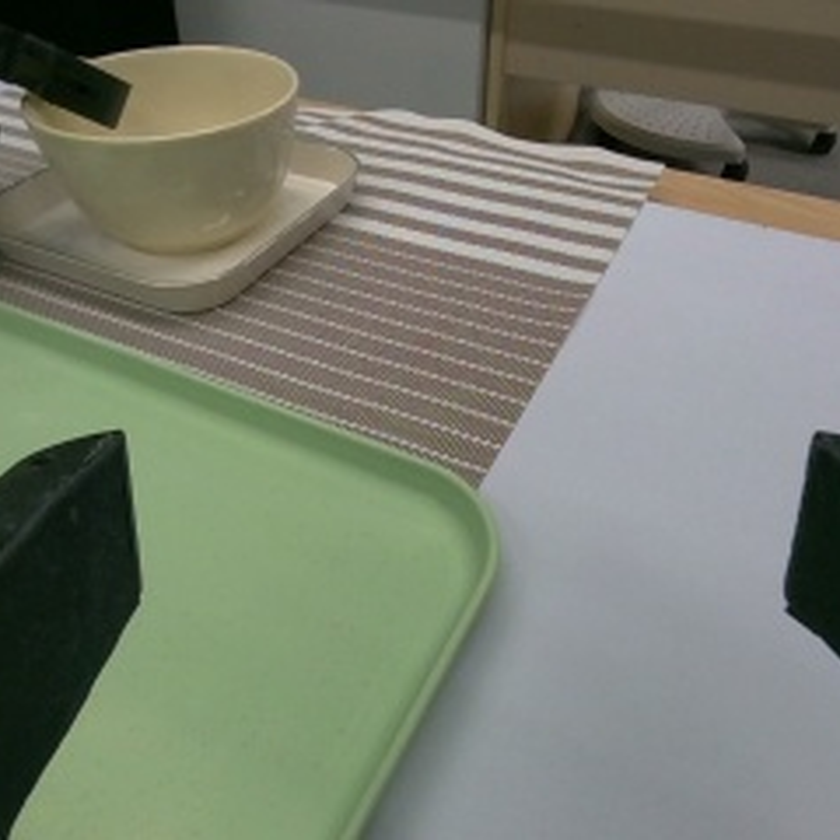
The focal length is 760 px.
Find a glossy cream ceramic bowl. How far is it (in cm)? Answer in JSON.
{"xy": [169, 180], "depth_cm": 31.0}
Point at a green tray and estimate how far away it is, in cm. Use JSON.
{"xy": [320, 544], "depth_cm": 23.0}
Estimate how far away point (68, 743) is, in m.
0.185
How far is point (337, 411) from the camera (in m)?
0.279
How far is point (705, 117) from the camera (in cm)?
175.4
